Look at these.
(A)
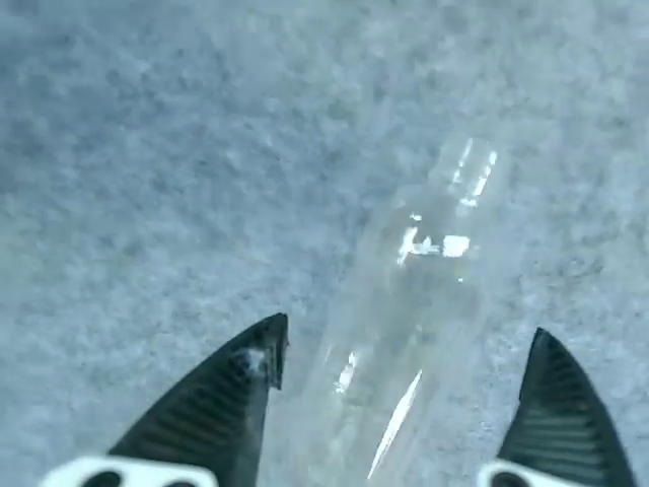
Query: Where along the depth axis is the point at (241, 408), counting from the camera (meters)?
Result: 0.090
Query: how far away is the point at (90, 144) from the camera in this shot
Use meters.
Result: 0.142
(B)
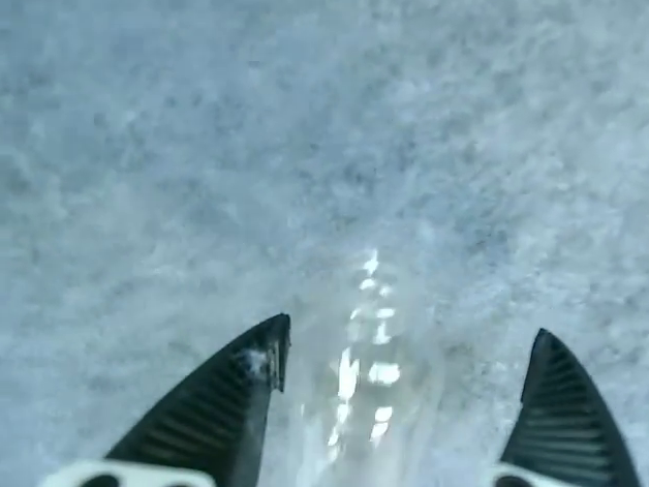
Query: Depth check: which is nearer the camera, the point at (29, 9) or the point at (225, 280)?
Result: point at (29, 9)
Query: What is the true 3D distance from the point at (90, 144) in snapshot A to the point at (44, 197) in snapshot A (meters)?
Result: 0.025
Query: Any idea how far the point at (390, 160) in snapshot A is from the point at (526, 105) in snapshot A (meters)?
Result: 0.043
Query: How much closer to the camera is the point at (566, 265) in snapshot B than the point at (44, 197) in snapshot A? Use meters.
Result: 0.024
